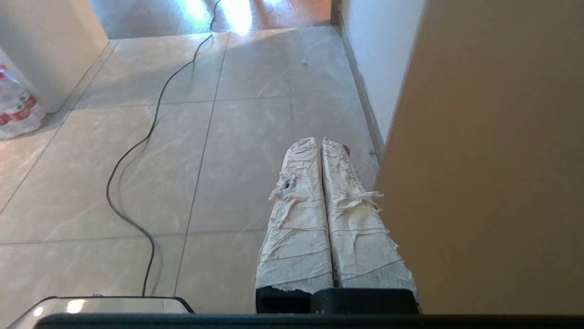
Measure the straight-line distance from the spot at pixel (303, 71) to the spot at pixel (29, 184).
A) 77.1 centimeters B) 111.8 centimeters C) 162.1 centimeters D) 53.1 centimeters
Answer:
B
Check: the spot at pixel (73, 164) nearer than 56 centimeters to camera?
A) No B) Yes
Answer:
A
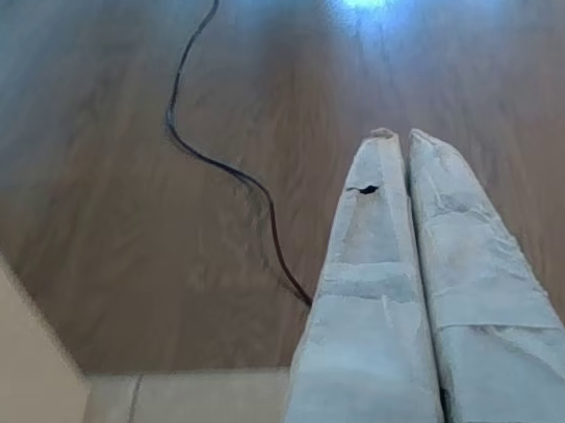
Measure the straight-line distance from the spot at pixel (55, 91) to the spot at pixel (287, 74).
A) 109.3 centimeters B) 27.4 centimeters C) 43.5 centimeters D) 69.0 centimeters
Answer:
C
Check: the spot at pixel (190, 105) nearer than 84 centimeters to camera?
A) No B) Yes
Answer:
A
